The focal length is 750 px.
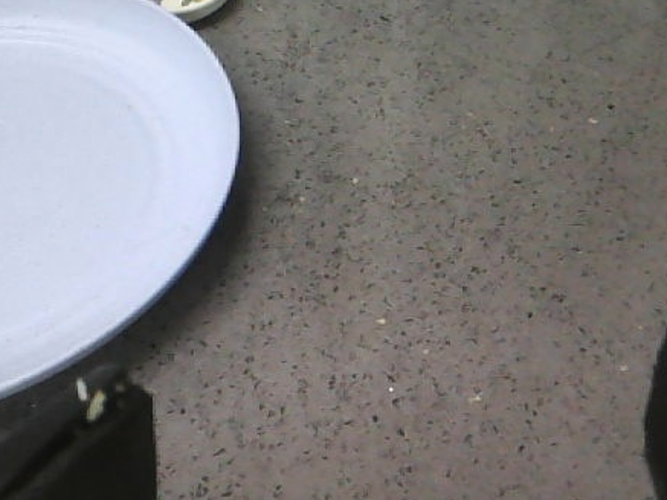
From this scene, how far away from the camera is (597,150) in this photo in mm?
341

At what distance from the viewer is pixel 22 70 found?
35.4 centimetres

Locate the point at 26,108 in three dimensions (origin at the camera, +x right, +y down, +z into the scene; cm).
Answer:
(-13.6, -6.3, 34.4)

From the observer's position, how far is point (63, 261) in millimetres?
298

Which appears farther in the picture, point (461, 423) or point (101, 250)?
point (101, 250)

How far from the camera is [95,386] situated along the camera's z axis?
10.7 cm

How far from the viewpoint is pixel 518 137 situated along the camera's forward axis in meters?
0.34

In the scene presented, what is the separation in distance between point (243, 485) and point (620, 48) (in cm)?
28.7

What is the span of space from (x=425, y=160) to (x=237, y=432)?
0.476 ft

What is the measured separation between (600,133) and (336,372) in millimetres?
175

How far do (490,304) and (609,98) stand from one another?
0.14m

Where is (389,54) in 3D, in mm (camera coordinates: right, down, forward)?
(29, -100, 377)

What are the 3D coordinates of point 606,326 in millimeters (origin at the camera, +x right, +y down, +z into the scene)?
(106, 30, 288)

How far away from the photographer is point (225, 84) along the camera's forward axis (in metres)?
0.32

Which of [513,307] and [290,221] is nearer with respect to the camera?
[513,307]

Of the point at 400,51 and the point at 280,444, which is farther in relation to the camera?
the point at 400,51

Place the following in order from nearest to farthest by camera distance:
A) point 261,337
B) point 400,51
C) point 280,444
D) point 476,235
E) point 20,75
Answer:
point 280,444 < point 261,337 < point 476,235 < point 20,75 < point 400,51

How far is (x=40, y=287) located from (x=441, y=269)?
0.15 m

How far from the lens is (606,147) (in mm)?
342

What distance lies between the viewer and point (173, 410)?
26.9 centimetres

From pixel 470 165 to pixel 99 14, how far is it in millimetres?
186

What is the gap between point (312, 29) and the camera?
387mm

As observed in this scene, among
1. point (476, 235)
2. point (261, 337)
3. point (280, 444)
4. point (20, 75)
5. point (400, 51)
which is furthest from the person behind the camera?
point (400, 51)
